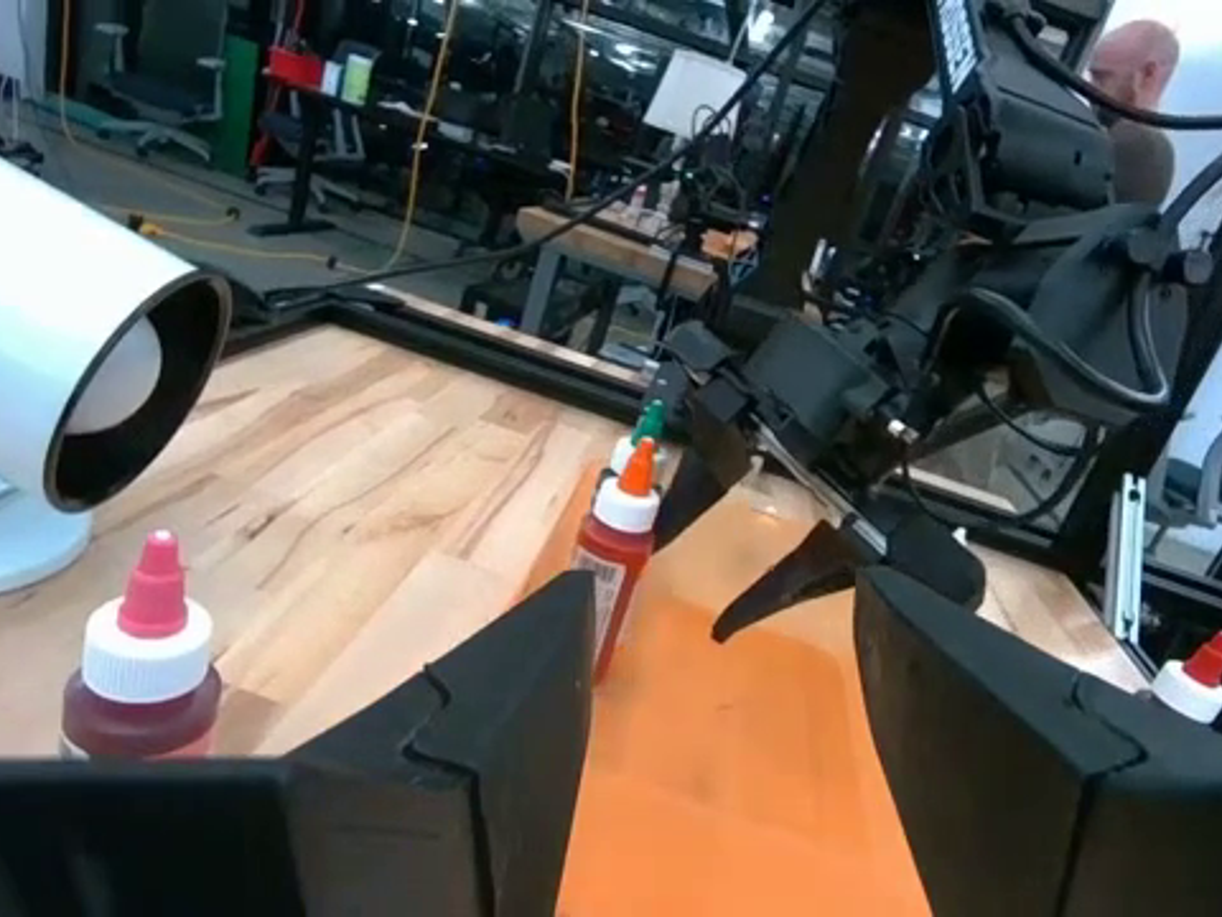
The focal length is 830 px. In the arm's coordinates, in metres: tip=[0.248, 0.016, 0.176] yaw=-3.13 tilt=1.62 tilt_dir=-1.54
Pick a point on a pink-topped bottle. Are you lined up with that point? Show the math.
Pink-topped bottle: at (143, 676)
Spot straight below the gripper: below the image
Error right in the image ≈ -0.111 m
Error up in the image ≈ 0.072 m
Image right, in the arm's axes = (cos(yaw), sin(yaw)) = (cos(-3.13), sin(-3.13)) = (-1.000, -0.012)
Image up, in the arm's axes = (-sin(yaw), cos(yaw)) = (0.012, -1.000)
Move = error right × image right + error up × image up = -0.111 × (-1.000, -0.012) + 0.072 × (0.012, -1.000) = (0.112, -0.071) m
Goal = tip + move = (0.248, 0.016) + (0.112, -0.071) = (0.360, -0.055) m
Length of the move = √(0.112² + (-0.071)²) = 0.133 m
Lined up (within 0.02 m)? 0.133 ≥ 0.02, so no
